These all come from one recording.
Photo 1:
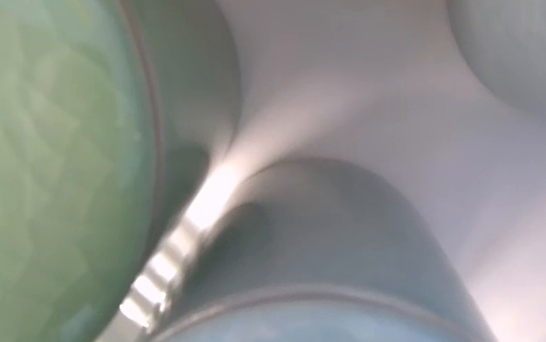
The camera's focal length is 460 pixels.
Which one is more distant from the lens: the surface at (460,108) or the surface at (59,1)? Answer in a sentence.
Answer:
That would be the surface at (460,108).
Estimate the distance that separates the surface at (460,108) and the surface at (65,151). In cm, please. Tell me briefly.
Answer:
Around 11.8 centimeters.
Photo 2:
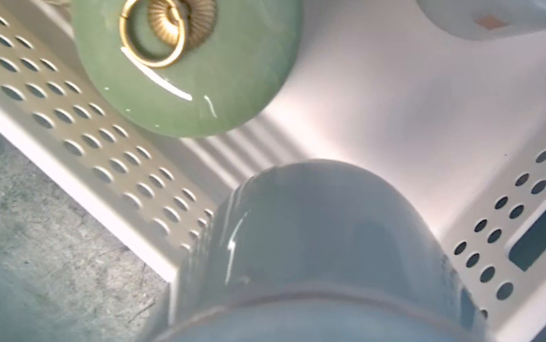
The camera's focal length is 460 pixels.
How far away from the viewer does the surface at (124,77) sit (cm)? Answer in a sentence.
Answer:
Its depth is about 15.6 centimeters.
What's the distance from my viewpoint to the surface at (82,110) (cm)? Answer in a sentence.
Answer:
Its depth is about 20.8 centimeters.
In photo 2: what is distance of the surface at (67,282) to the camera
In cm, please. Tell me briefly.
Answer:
26.6 centimeters or so.
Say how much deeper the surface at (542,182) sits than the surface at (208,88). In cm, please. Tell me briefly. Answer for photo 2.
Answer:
Estimated 7.4 centimeters.
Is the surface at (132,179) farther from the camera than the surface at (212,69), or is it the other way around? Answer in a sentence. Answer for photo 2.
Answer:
That's the surface at (132,179).
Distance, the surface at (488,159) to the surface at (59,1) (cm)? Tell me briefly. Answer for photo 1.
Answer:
Around 12.8 centimeters, point to point.
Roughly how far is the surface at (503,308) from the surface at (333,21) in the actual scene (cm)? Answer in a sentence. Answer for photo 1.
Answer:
It's about 10.5 centimeters.
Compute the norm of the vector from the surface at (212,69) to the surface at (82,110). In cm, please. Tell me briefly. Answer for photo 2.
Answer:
Looks like 8.3 centimeters.
